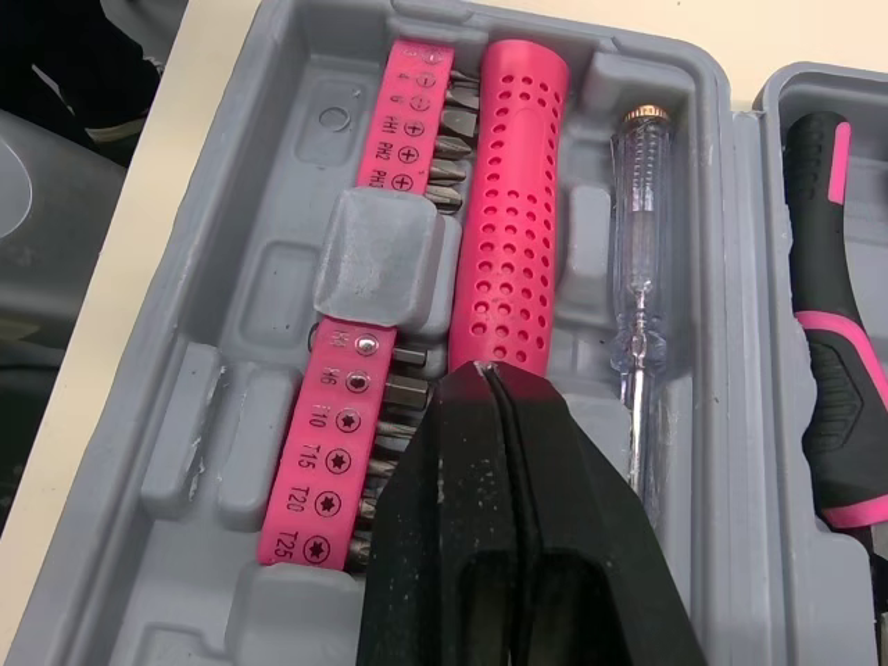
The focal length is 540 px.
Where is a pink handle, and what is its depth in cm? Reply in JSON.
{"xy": [504, 297], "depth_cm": 11.1}
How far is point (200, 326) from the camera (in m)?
0.111
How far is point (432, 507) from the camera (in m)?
0.061
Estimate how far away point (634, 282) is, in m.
0.120
